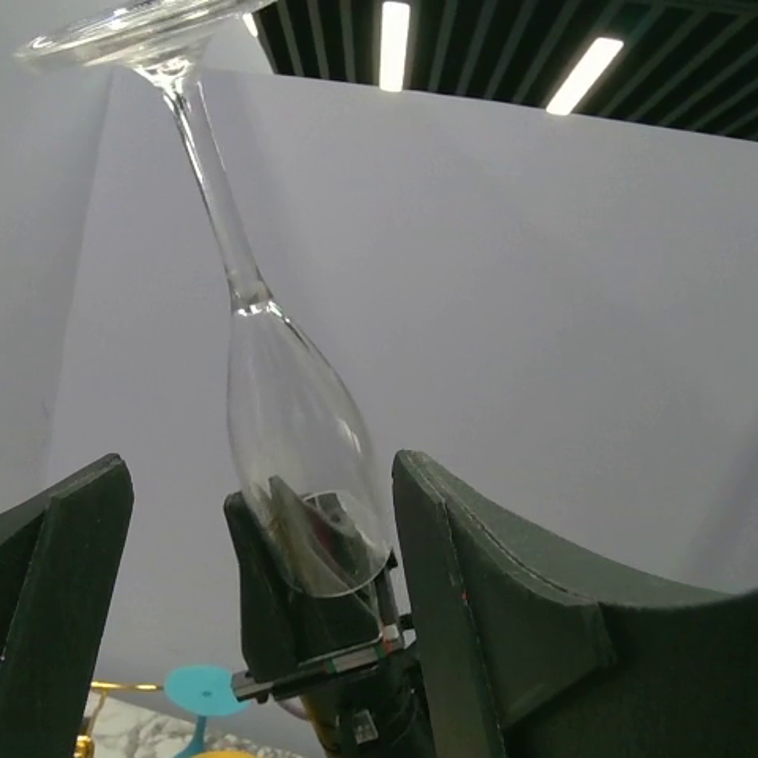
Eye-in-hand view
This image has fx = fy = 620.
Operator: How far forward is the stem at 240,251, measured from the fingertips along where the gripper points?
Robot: 66 millimetres along the approach axis.
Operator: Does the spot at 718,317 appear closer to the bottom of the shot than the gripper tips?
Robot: No.
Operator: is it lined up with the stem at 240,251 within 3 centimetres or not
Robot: Yes.
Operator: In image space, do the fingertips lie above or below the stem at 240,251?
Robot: In the image, the fingertips are below the stem at 240,251.
